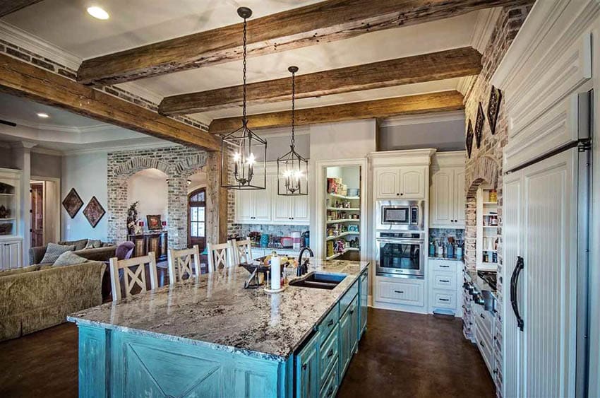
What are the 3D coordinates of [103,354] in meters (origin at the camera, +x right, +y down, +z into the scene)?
(-1.20, 0.95, 1.88)

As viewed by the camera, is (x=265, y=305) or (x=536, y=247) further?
(x=265, y=305)

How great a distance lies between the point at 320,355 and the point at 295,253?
12.3 ft

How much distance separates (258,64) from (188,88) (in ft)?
4.19

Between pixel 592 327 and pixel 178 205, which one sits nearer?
pixel 592 327

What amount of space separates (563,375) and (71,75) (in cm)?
467

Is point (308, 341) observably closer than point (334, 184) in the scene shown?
Yes

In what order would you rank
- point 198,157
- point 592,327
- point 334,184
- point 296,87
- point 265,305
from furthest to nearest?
1. point 198,157
2. point 334,184
3. point 296,87
4. point 265,305
5. point 592,327

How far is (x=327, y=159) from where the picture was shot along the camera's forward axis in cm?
540

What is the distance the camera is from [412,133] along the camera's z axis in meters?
5.29

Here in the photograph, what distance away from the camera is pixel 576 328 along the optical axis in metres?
1.19

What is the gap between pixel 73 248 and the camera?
6.20 m

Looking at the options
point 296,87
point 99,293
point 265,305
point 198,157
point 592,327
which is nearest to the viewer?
point 592,327

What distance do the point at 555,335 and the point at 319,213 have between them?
13.7 ft

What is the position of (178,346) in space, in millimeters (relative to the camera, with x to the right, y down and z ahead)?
(-680, 824, 1723)

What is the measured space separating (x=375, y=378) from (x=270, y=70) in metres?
3.50

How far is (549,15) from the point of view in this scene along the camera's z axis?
1.34m

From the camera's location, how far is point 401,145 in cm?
534

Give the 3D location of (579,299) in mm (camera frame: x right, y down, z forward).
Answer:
(1071, 384, 1181)

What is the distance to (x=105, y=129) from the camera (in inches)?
265

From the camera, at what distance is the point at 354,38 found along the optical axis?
299 centimetres

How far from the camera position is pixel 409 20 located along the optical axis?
228 cm

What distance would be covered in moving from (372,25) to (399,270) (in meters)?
3.70
